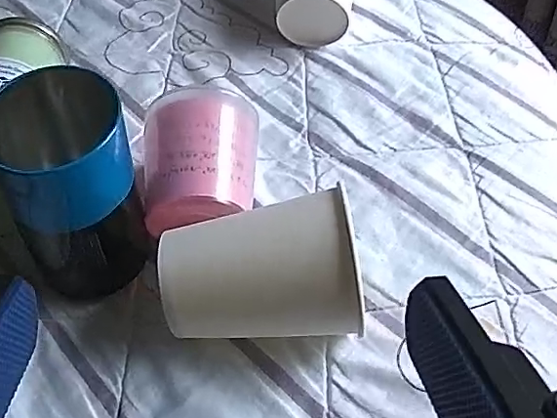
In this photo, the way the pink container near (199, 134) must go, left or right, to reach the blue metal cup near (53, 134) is left.
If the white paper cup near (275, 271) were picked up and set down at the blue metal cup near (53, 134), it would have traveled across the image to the left.
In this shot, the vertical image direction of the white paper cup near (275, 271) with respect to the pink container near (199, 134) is down.
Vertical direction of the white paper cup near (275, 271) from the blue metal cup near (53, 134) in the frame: down
